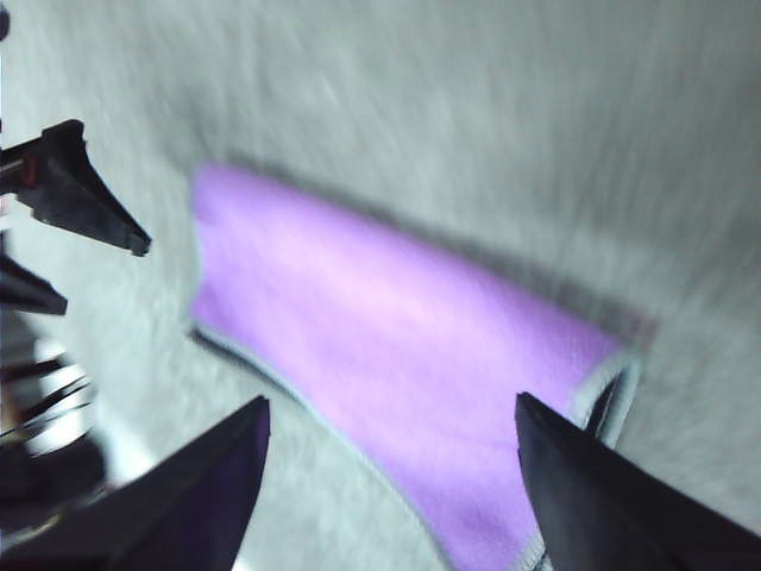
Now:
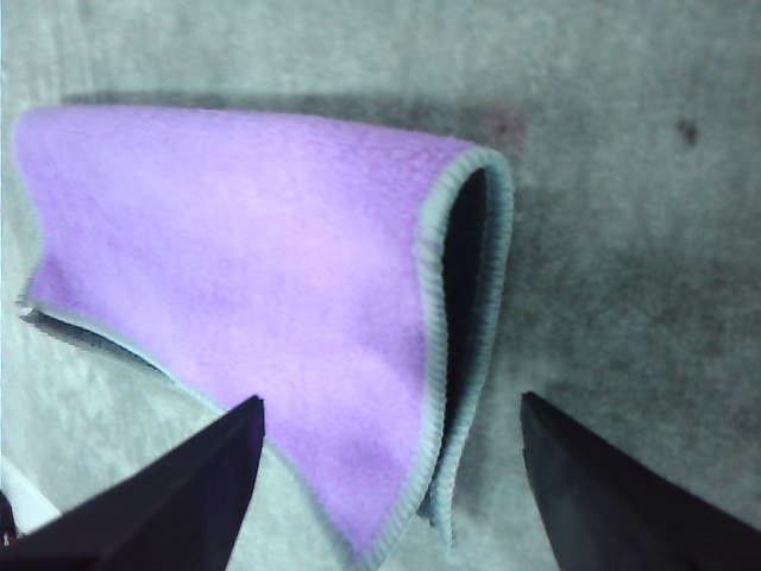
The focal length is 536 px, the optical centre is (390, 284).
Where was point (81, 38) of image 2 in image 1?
[255, 112]
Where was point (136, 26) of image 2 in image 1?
[314, 125]
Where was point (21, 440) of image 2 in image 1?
[134, 403]
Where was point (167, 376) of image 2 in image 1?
[302, 404]
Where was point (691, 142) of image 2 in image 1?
out of view
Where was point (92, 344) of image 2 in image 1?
[238, 363]
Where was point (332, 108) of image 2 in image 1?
[490, 254]
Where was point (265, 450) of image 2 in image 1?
[384, 482]
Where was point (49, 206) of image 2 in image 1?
[213, 246]
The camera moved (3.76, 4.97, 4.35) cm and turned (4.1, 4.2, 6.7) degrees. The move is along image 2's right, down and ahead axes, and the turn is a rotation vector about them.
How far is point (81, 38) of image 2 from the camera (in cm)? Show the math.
Same point in image 1: (255, 112)
Lens distortion: small
Without the rotation = (255, 112) rotated by (-4.1, -4.2, -6.7) degrees = (198, 169)
Parallax in y = 169 - 38 = 131 px
Pixels from centre = 169 - 284 = -115 px
Depth = (focal length * move down - pixels from centre * move ahead) / parallax = (536 * 4.97 - (-115) * 4.35) / 131 = (2663.92 - (-500.25)) / 131 = 3164.17 / 131 = 24.2 cm
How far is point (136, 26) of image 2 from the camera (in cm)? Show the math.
Same point in image 1: (314, 125)
Lens distortion: small
Without the rotation = (314, 125) rotated by (-4.1, -4.2, -6.7) degrees = (259, 176)
Parallax in y = 176 - 26 = 150 px
Pixels from centre = 176 - 284 = -108 px
Depth = (focal length * move down - pixels from centre * move ahead) / parallax = (536 * 4.97 - (-108) * 4.35) / 150 = (2663.92 - (-469.8)) / 150 = 3133.72 / 150 = 20.9 cm
